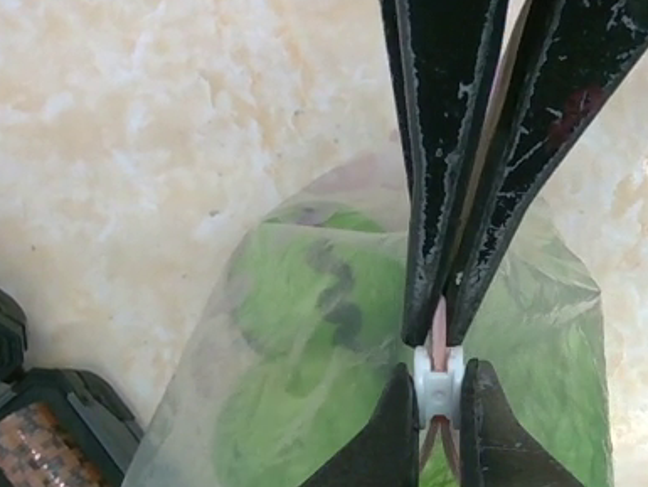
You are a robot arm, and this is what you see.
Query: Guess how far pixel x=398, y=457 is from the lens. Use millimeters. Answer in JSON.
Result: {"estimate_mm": 93}
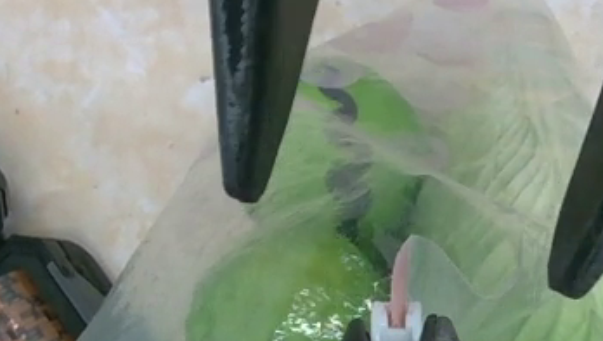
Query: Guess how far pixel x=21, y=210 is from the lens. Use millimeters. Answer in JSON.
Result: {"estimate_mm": 488}
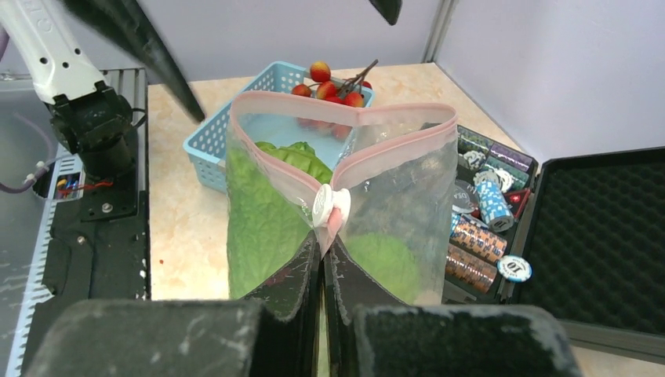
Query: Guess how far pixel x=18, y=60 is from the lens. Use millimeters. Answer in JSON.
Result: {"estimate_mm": 632}
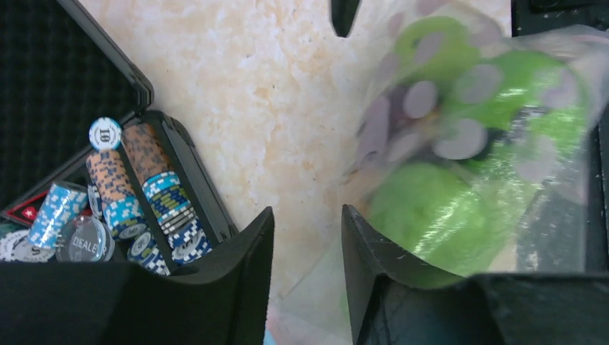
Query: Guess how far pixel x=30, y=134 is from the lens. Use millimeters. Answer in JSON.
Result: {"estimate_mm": 368}
